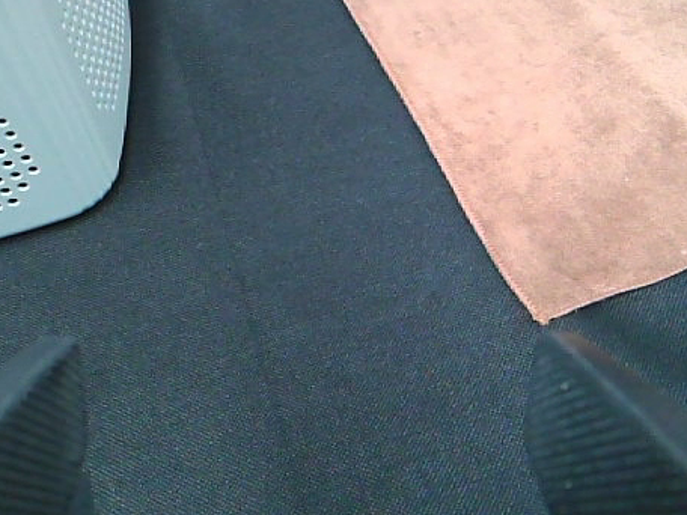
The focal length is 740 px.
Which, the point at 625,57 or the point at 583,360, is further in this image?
the point at 625,57

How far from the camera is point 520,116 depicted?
18.97 inches

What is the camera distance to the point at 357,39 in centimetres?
54.1

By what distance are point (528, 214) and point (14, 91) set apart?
291 millimetres

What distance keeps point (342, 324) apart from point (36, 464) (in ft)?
1.024

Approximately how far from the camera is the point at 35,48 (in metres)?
0.363

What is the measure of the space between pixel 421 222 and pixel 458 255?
0.103 feet

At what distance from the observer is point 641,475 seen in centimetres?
9.1

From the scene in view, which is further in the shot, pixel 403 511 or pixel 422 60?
pixel 422 60

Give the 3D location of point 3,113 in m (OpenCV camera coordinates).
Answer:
(-0.176, -0.074, 0.374)

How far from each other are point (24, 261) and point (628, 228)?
358mm

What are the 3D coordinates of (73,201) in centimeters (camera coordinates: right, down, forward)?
(-16.6, -3.5, 44.9)

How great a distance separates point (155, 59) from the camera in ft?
1.797

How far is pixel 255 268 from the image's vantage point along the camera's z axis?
435 mm

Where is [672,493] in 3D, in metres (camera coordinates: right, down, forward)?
(0.035, 0.025, 0.084)

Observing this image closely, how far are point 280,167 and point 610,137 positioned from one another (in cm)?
20.6

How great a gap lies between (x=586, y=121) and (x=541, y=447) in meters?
0.393

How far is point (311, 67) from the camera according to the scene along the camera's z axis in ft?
1.735

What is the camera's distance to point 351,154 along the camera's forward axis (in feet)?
1.571

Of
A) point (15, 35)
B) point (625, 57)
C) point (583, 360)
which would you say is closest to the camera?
point (583, 360)

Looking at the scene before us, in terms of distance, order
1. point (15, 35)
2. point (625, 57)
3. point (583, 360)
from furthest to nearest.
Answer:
point (625, 57) → point (15, 35) → point (583, 360)

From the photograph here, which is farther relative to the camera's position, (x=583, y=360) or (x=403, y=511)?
(x=403, y=511)

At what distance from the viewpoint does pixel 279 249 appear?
0.442 meters
